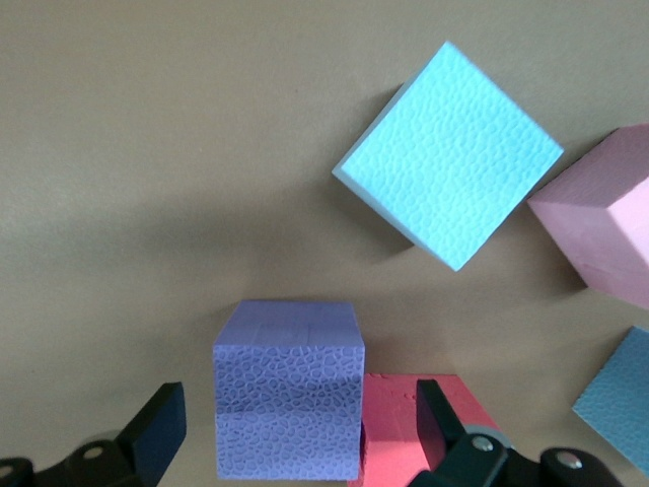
Q1. If this photo were cropped to just its right half, would most of the pink cube located at (593,208) survive the crop?
A1. yes

Q2. If you edit the photo so the pink cube located at (593,208) and the purple block located at (289,357) trade places, would the purple block located at (289,357) then be on the left or right of the pink cube located at (593,208)?
A2. right

Q3. If a zoomed-in crop is centered on the purple block located at (289,357) and I want it on the light blue cube located at (444,162) instead, which way do I slide the crop, right or left?
A3. right

Q4. Sweeping upward from the bottom border of the picture, would the pink cube located at (593,208) be reached after the purple block located at (289,357)?
A4. yes

Q5. Is the light blue cube located at (444,162) inside a full-height crop that spans from the image's right edge to the gripper?
A5. yes

Q6. In a Cartesian frame with y pointing up over the image, would subtracting the y of the purple block located at (289,357) from the y of the pink cube located at (593,208) give a positive or negative number?
A6. positive

